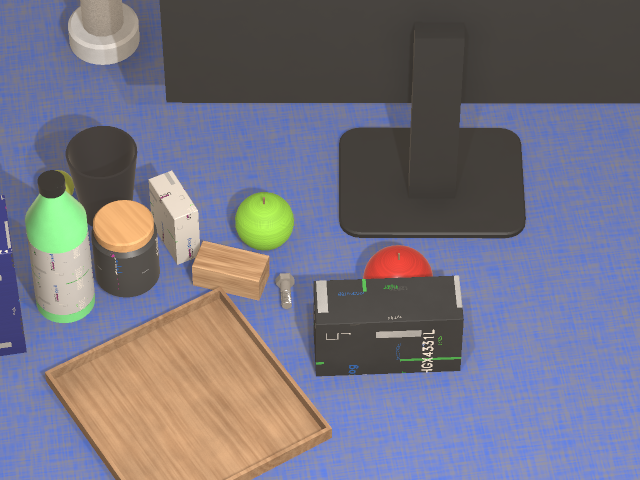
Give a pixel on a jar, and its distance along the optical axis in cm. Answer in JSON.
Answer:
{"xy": [125, 248], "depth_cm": 291.4}

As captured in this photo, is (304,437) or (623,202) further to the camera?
(623,202)

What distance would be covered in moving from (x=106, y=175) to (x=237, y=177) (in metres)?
0.159

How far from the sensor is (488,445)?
2849 millimetres

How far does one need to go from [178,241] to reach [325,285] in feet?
0.683

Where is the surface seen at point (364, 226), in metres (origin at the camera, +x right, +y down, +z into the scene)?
(0.052, -0.016, 3.039)

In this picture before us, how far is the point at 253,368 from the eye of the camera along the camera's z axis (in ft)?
9.560

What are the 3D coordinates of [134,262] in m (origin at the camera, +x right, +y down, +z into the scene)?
(-0.210, 0.025, 2.931)

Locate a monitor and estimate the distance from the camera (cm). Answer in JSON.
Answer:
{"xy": [420, 72], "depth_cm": 290.2}

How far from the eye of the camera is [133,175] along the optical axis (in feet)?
9.841

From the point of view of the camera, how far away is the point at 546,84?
2.954 m

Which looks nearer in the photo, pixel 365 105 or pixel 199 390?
pixel 199 390

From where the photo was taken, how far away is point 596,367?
291.8cm

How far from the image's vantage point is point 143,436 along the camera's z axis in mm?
2854

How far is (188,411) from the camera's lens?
2.876 meters

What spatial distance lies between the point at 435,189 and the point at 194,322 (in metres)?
0.334

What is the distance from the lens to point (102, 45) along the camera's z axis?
3196 mm

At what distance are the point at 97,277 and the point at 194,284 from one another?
0.112 m
